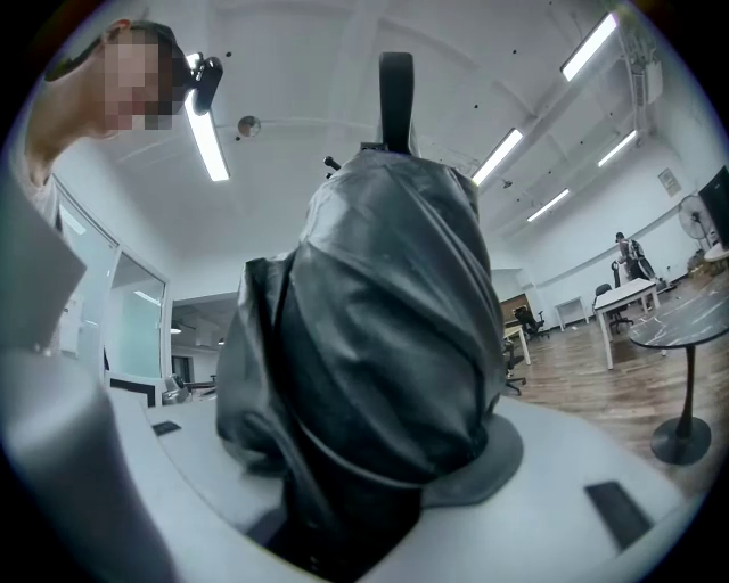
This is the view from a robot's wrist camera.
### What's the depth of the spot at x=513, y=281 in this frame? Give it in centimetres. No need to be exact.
448

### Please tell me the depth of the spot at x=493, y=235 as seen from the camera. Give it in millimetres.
4317

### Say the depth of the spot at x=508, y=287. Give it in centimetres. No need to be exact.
459

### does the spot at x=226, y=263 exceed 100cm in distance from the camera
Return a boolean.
true

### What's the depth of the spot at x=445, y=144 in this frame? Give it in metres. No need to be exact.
2.10

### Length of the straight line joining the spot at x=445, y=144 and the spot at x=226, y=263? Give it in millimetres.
3884

